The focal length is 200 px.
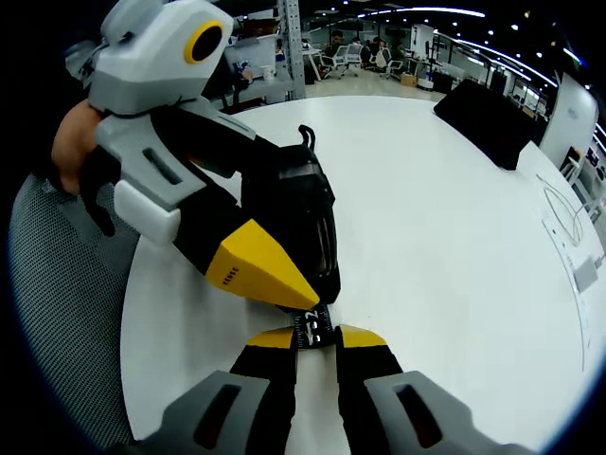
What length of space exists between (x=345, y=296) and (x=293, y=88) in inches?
36.34

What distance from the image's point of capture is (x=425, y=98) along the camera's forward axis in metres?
2.615

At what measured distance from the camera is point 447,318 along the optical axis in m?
0.117

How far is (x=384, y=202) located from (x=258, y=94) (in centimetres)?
85.8

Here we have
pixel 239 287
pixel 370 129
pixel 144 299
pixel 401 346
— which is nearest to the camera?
pixel 239 287

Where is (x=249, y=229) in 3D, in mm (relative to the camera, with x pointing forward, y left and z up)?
(79, 25, 1)

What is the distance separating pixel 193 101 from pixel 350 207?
16.6cm

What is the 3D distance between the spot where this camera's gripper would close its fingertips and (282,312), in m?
0.026

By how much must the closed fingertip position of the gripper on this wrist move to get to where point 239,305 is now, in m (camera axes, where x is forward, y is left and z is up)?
(0.012, 0.058, 0.007)

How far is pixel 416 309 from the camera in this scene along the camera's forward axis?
12.6 centimetres

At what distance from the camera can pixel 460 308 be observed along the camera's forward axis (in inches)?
4.70

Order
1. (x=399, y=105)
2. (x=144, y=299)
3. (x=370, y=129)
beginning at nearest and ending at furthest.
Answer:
1. (x=144, y=299)
2. (x=370, y=129)
3. (x=399, y=105)

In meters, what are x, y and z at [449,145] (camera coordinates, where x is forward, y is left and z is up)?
(0.259, -0.235, 0.148)

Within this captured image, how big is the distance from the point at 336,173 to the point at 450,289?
0.166m

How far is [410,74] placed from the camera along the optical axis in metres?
2.976

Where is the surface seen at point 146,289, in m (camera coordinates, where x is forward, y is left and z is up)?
(0.146, 0.167, -0.058)

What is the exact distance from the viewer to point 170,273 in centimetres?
15.6

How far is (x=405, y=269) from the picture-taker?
0.477 feet

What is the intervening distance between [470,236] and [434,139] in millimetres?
203

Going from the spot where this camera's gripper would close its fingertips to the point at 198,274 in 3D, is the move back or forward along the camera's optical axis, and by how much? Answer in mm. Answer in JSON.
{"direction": "forward", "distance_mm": 29}

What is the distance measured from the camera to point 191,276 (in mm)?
154

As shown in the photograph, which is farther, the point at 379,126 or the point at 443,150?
the point at 379,126

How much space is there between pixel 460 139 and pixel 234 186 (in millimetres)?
402

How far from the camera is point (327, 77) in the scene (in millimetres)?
3457

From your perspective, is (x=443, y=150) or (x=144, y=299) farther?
(x=443, y=150)

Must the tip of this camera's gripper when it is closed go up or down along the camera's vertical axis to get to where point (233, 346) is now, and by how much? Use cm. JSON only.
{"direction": "down", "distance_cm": 2.0}

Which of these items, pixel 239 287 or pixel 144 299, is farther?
pixel 144 299
